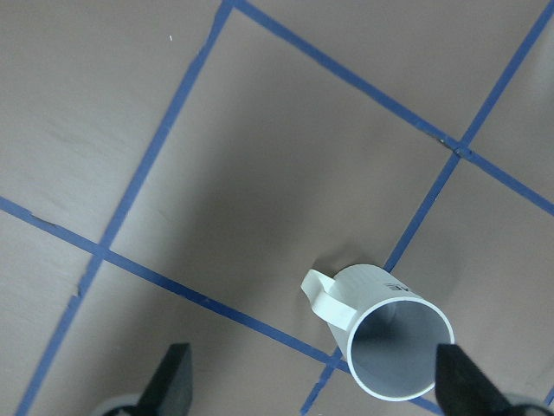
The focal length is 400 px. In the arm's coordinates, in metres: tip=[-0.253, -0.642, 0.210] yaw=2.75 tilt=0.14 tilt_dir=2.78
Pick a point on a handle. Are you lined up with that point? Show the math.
Handle: at (327, 308)
Where the gripper would land: (262, 248)
Gap right in the picture ≈ 0.041 m
Gap up in the picture ≈ -0.033 m
Picture right, in the arm's axes = (cos(yaw), sin(yaw)) = (cos(2.75), sin(2.75)) = (-0.924, 0.382)
Picture up, in the arm's axes = (-sin(yaw), cos(yaw)) = (-0.382, -0.924)
Move = gap right * picture right + gap up * picture up = 0.041 * (-0.924, 0.382) + (-0.033) * (-0.382, -0.924) = (-0.025, 0.046) m
New position = tip + move = (-0.253, -0.642) + (-0.025, 0.046) = (-0.278, -0.596) m
Distance to move = sqrt((-0.025)^2 + 0.046^2) = 0.052 m
Lined up (within 0.02 m)? 0.052 >= 0.02, so no
